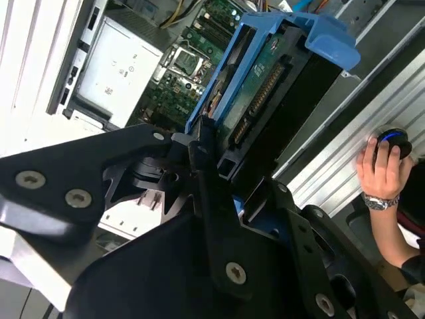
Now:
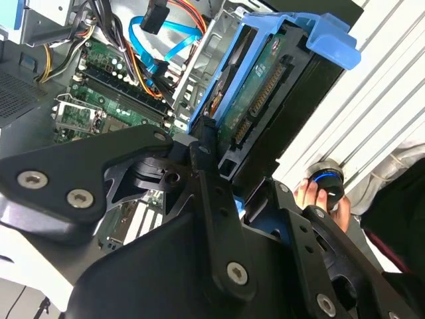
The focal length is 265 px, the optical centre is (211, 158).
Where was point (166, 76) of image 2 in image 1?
hidden
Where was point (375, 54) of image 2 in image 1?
out of view
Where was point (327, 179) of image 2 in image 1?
[396, 137]
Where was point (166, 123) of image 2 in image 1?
hidden
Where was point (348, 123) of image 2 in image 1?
[419, 87]
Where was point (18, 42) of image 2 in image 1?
out of view
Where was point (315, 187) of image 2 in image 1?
[386, 144]
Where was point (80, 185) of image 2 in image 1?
on the gripper
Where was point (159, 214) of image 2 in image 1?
hidden
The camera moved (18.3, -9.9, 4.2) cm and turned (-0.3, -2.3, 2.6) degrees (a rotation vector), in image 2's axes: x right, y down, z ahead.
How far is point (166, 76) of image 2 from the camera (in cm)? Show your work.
Same point in image 1: hidden, so can't triangulate
Estimated depth ≈ 34.8 cm
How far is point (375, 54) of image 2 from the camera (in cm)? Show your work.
Same point in image 1: out of view, so can't triangulate
Estimated depth ≈ 38.8 cm
